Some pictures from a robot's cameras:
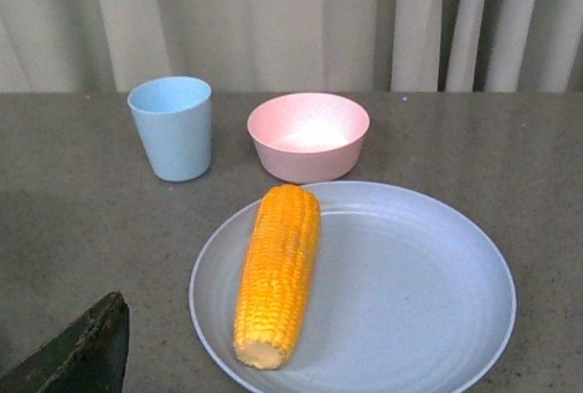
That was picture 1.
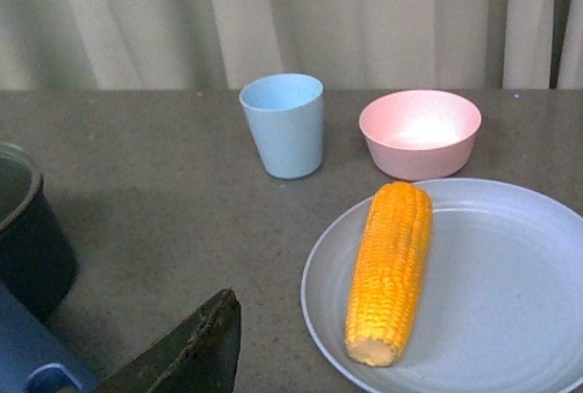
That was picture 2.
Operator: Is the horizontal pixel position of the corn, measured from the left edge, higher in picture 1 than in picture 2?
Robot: no
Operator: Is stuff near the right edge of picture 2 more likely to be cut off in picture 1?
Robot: no
